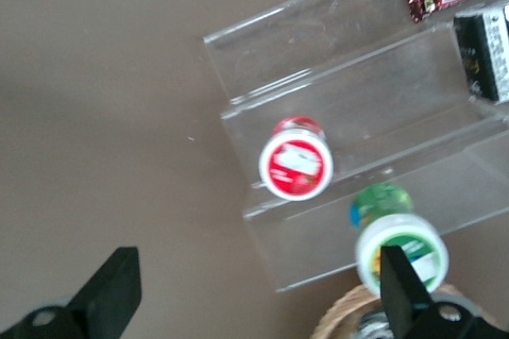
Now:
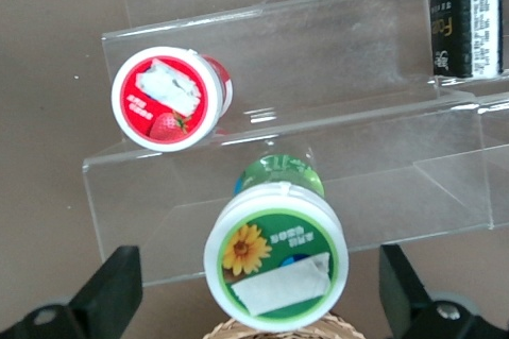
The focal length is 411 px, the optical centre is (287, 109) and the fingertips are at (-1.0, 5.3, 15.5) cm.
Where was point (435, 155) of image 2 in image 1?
[484, 161]
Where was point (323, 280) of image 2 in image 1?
[432, 268]
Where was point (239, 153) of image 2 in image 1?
[347, 186]
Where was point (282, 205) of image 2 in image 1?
[398, 231]
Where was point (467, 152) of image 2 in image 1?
[507, 154]
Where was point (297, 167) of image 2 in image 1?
[391, 192]
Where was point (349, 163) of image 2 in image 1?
[424, 177]
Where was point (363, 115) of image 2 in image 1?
[428, 143]
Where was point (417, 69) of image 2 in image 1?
[457, 90]
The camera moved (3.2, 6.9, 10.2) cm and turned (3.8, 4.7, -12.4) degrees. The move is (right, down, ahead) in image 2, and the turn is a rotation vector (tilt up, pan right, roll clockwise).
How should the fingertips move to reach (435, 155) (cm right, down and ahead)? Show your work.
Same point in image 1: (484, 161)
Lens distortion: small
Corrected for the turn = (484, 161) rotated by (-3.8, -4.7, 12.4) degrees = (429, 223)
Disparity in y = 223 − 155 = 68 px
Pixels from centre = 223 − 109 = 114 px
Depth = (focal length × move down − pixels from centre × move ahead) / disparity = (411 × 6.9 − 114 × 10.2) / 68 = (2835.9 − 1162.8) / 68 = 1673.1 / 68 = 24.6 cm
Right of the camera = (x − centre x) × depth / focal length = (435 − 287) × 24.6 / 411 = 8.9 cm
Down from the camera = (y − centre y) × depth / focal length = (155 − 109) × 24.6 / 411 = 2.8 cm
Offset = (right, down, depth) − fingertips = (8.9, 2.8, 24.6) − (-1.0, 5.3, 15.5) = (9.9, -2.5, 9.1) cm
Between the fingers? no
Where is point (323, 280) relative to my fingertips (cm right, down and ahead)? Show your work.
Same point in image 1: (432, 268)
Lens distortion: too large to triangulate
Depth ≈ 15.4 cm
Right of the camera = (x − centre x) × depth / focal length = (323 − 287) × 15.4 / 411 = 1.3 cm
Down from the camera = (y − centre y) × depth / focal length = (280 − 109) × 15.4 / 411 = 6.4 cm
Offset = (right, down, depth) − fingertips = (1.3, 6.4, 15.4) − (-1.0, 5.3, 15.5) = (2.3, 1.1, -0.1) cm
Between the fingers? maybe
